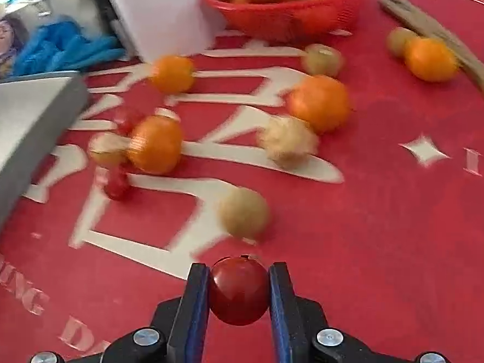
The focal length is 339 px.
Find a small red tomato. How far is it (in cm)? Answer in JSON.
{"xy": [239, 290], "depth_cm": 10.0}
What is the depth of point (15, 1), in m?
0.372
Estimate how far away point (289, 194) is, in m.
0.189
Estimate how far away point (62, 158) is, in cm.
26.4
